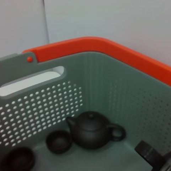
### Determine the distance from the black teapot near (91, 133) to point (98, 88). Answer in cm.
Around 8.7 cm.

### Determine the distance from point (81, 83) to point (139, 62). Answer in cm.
Around 12.9 cm.

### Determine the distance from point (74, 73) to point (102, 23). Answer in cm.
Around 11.0 cm.

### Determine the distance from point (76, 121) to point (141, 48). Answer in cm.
Around 18.4 cm.

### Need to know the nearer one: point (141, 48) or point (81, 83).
Point (141, 48).

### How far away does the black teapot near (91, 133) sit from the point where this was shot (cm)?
Around 39.9 cm.

